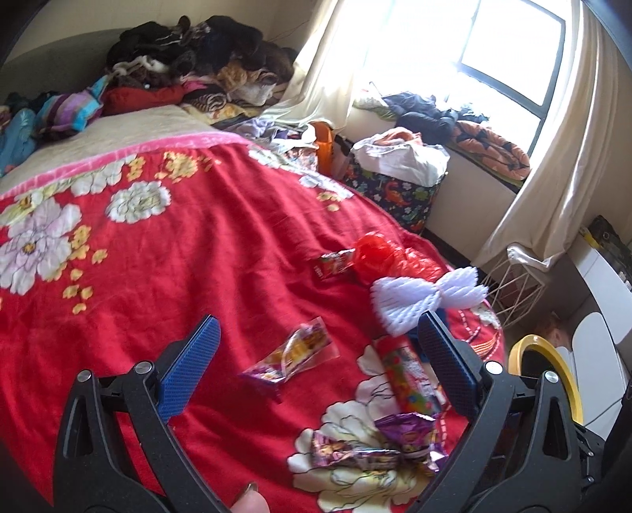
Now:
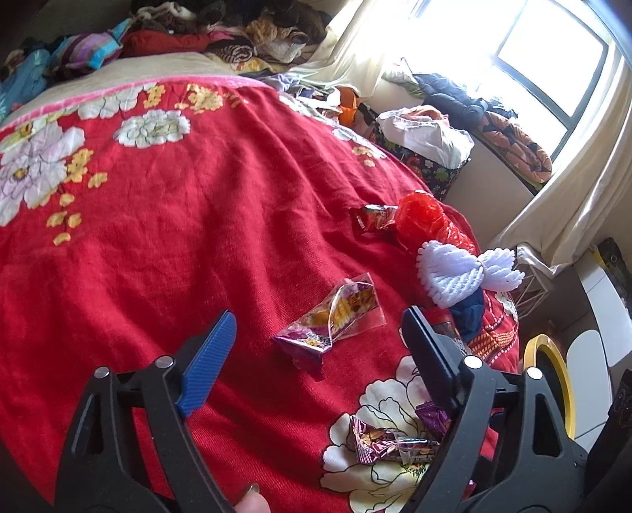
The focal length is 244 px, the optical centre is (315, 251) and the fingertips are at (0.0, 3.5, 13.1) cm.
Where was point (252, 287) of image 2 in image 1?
[226, 338]
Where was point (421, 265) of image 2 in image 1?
[375, 301]
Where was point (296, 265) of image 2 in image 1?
[261, 317]
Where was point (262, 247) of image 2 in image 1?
[234, 305]
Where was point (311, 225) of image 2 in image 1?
[272, 282]
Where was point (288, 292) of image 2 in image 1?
[255, 339]
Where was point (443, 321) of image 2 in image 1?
[399, 347]
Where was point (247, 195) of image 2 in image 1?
[219, 263]
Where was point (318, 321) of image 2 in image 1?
[277, 360]
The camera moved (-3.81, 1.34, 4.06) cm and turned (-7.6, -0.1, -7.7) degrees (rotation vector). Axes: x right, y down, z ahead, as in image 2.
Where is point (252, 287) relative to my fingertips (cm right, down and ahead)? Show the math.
Same point in image 1: (226, 338)
Lens distortion: too large to triangulate
Depth ≈ 13.8 cm
Right of the camera ≈ -3.7 cm
Down from the camera ≈ 2.1 cm
From the fingertips = (right, down, depth) − fingertips = (-3.7, 2.1, 13.8) − (0.0, 3.5, 13.1) = (-3.7, -1.4, 0.7) cm
Would the fingertips close on that exact spot? maybe
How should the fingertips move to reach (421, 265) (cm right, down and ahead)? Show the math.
Same point in image 1: (375, 301)
Lens distortion: too large to triangulate
Depth ≈ 19.9 cm
Right of the camera ≈ 9.3 cm
Down from the camera ≈ 1.3 cm
From the fingertips = (right, down, depth) − fingertips = (9.3, 1.3, 19.9) − (0.0, 3.5, 13.1) = (9.3, -2.2, 6.8) cm
Would the fingertips close on that exact spot? no
